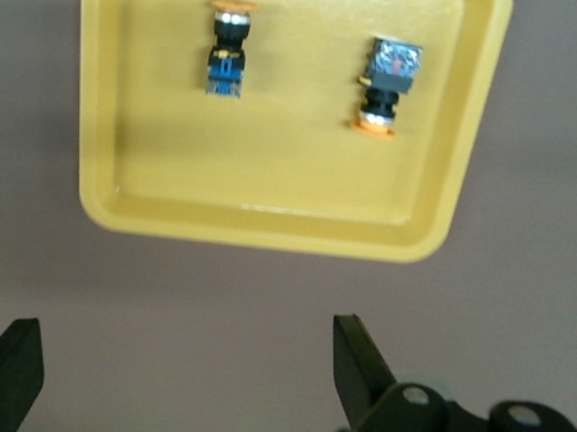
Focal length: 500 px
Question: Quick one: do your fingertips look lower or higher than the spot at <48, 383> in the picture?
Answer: higher

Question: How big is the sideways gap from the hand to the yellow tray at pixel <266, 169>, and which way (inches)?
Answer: right: 2.2in

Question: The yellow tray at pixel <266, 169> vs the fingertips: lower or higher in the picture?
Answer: higher

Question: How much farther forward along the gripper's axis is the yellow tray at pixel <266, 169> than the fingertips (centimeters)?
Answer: 29.6cm

